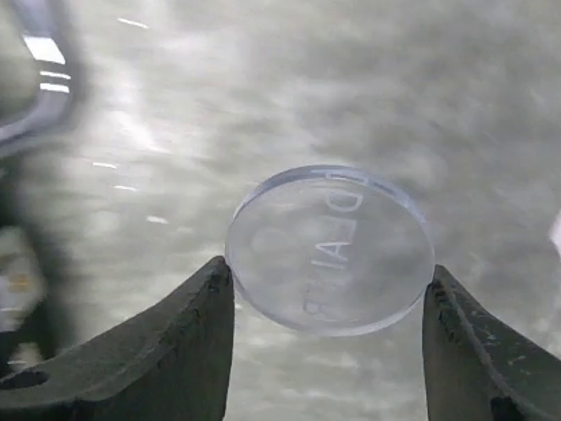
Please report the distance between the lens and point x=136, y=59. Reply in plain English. From where the picture was taken, point x=136, y=59 is about 198 mm away.
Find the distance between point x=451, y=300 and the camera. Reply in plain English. Point x=451, y=300 has a depth from the camera of 110 mm.
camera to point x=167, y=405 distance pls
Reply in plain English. In this image, the depth of point x=167, y=405 is roughly 88 mm.
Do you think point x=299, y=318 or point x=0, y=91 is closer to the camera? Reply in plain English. Of point x=299, y=318 and point x=0, y=91, the camera is closer to point x=299, y=318.
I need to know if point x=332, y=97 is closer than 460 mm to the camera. Yes
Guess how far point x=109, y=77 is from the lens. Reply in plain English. In camera coordinates, point x=109, y=77 has a depth of 202 mm.
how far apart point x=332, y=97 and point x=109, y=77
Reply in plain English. A string stretched from point x=332, y=97 to point x=109, y=77 would measure 73 mm.
